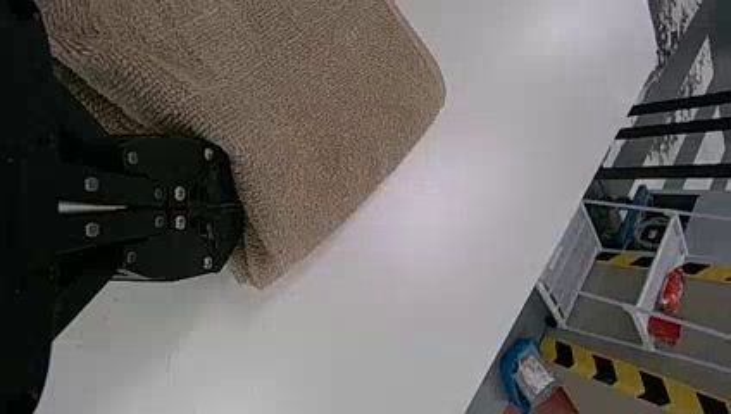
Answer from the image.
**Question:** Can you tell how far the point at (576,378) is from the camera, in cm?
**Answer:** About 189.1 cm.

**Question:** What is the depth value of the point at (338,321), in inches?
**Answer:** The camera is 10.2 in from the point at (338,321).

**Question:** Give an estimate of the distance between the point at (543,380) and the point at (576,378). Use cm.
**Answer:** Around 31.9 cm.

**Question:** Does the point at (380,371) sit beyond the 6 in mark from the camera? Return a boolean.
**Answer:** true

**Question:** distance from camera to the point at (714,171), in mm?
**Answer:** Depth: 1585 mm.

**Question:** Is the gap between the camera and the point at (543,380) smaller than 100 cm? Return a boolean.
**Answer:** false

